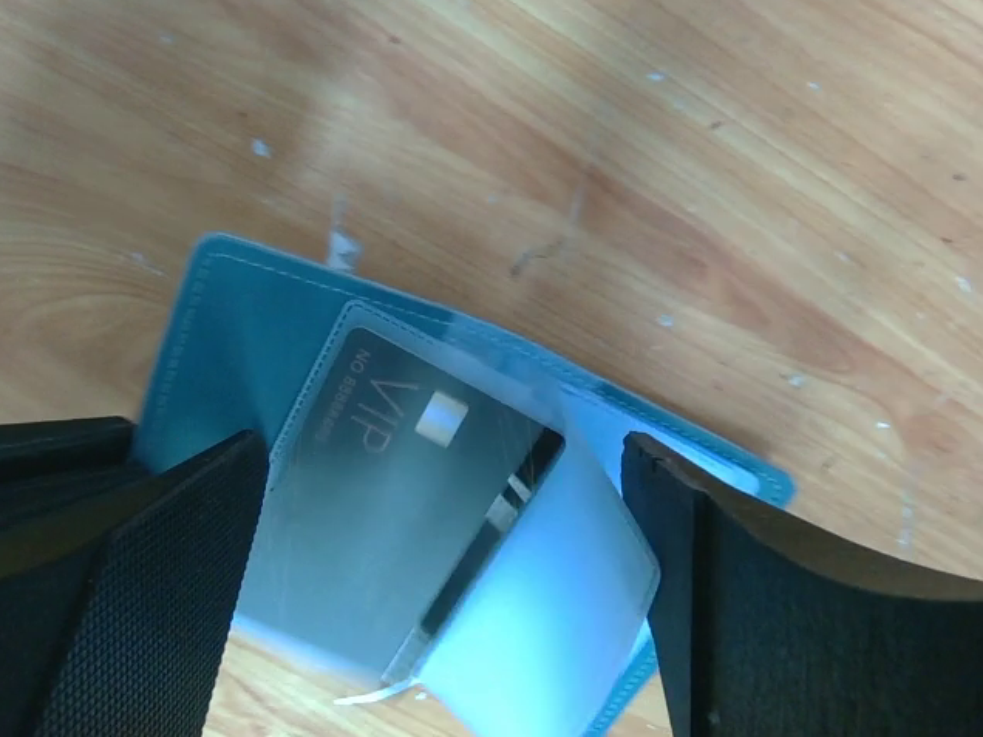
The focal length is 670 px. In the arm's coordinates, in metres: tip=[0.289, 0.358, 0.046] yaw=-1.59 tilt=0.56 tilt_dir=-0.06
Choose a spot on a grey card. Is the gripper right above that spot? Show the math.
Grey card: pixel (416, 506)
Going straight down, the gripper lands at: (443, 449)
Gap right in the picture: about -0.005 m
Gap up in the picture: about -0.005 m
Picture right, in the arm's axes = (cos(yaw), sin(yaw)) = (cos(-1.59), sin(-1.59)) = (-0.019, -1.000)
Picture up, in the arm's axes = (-sin(yaw), cos(yaw)) = (1.000, -0.019)
Move = gap right * picture right + gap up * picture up = -0.005 * (-0.019, -1.000) + (-0.005) * (1.000, -0.019) = (-0.005, 0.005) m
New position = tip + move = (0.289, 0.358) + (-0.005, 0.005) = (0.284, 0.363) m
Length of the move = sqrt((-0.005)^2 + 0.005^2) = 0.007 m
Lined up (within 0.02 m)? 0.007 < 0.02, so yes
